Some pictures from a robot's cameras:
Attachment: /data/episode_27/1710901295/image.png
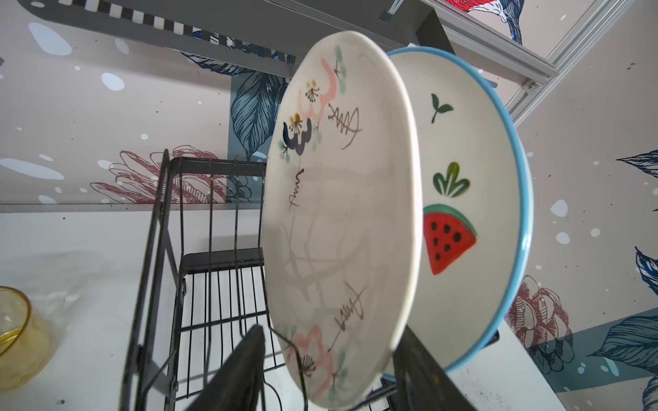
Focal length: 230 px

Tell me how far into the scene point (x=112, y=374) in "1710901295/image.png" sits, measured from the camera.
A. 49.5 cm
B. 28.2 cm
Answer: B
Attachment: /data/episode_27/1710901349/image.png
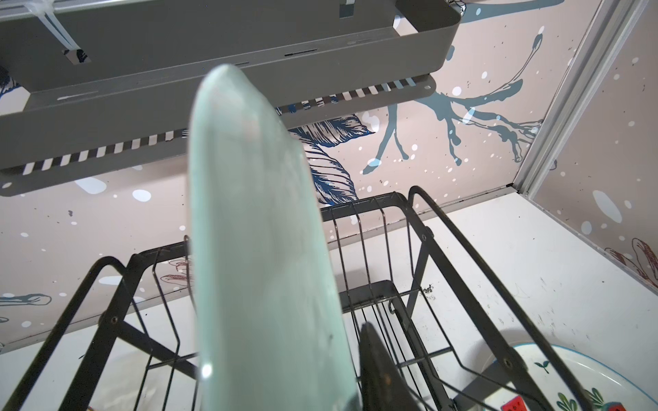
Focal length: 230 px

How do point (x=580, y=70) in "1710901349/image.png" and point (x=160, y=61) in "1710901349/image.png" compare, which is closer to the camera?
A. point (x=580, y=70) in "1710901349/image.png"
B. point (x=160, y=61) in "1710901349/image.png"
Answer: B
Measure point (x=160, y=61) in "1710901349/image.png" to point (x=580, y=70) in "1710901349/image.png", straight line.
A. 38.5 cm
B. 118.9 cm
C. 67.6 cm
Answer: C
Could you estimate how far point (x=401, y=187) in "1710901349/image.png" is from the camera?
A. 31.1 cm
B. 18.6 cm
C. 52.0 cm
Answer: C
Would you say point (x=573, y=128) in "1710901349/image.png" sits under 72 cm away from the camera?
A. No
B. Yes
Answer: B
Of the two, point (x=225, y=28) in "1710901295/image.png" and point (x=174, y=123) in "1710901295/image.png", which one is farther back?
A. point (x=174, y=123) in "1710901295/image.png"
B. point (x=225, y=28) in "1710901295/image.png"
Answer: A
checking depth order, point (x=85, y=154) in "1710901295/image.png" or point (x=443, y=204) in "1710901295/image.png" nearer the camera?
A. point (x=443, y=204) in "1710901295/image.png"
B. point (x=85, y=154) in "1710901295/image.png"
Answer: A
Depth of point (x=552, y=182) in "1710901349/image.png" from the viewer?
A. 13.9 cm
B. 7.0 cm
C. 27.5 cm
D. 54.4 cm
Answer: D
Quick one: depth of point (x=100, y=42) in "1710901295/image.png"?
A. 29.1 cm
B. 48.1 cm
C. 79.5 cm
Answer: A
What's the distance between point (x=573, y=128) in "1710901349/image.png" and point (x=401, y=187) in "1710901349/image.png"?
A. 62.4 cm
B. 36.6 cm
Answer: B
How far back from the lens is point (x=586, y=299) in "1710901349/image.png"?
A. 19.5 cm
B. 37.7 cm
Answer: B
